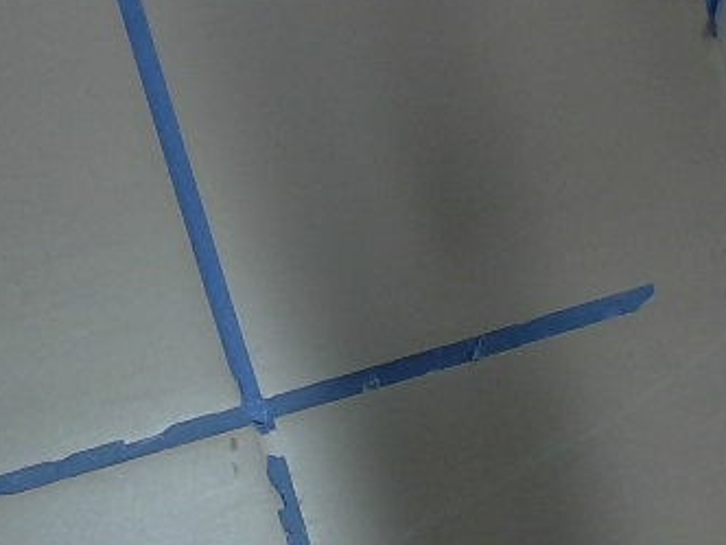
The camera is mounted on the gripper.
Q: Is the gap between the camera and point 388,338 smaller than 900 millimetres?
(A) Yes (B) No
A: (A)
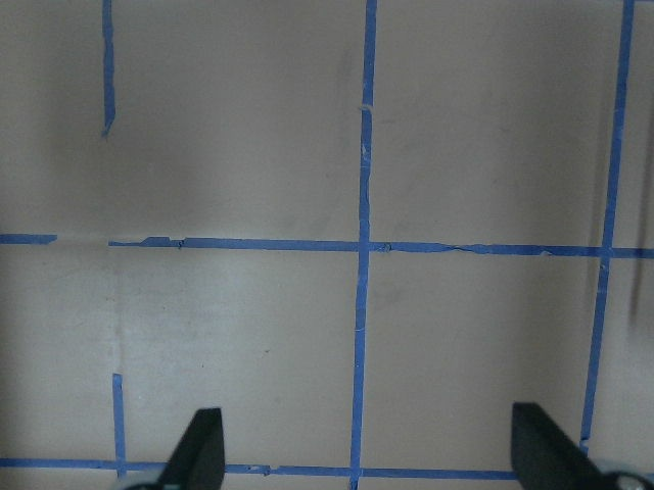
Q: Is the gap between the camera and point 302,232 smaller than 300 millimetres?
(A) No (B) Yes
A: (A)
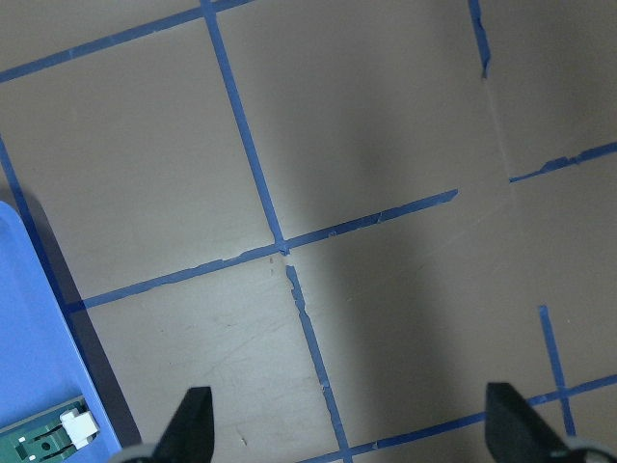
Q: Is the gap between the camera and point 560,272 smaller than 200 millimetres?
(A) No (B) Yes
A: (A)
